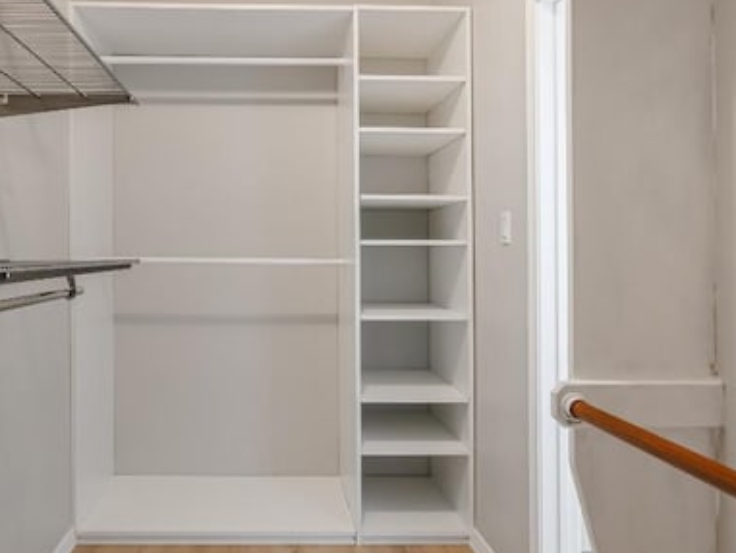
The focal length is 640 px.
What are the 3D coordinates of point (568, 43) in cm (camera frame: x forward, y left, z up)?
(113, -33, 39)

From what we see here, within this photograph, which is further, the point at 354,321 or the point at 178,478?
the point at 178,478

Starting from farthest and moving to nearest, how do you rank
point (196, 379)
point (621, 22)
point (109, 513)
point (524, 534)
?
point (196, 379) > point (109, 513) > point (524, 534) > point (621, 22)

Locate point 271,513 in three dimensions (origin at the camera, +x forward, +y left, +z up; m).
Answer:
(2.52, 0.38, -0.92)

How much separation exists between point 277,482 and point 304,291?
85cm

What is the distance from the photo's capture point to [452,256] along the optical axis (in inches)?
104

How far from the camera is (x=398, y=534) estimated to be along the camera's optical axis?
2.45 m

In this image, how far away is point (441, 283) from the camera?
9.23 feet

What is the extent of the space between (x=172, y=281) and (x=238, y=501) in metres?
0.98

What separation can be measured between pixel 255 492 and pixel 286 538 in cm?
37

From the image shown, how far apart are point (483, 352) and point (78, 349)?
1473 millimetres

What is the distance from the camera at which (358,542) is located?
2422 millimetres

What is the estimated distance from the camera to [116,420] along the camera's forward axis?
2810 millimetres

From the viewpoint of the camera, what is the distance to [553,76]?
77.3 inches

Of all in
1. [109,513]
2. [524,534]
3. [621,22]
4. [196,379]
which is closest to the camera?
[621,22]

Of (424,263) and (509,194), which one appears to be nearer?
(509,194)

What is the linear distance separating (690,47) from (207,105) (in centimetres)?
211

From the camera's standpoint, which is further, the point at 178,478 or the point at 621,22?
the point at 178,478

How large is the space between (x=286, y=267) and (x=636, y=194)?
1934 millimetres

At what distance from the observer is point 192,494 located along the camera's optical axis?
8.72ft

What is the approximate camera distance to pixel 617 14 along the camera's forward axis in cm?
113

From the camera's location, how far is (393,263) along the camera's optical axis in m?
2.99

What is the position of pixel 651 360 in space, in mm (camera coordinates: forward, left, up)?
(1185, -472, -140)
